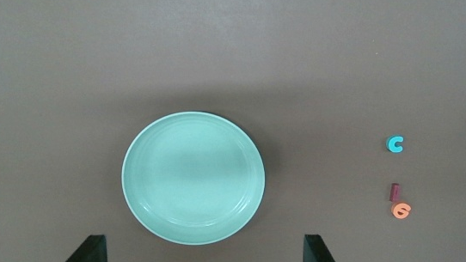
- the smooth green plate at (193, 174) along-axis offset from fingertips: 0.31 meters
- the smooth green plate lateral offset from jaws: left 0.04 meters
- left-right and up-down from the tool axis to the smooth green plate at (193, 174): left 0.04 meters / down 0.05 meters
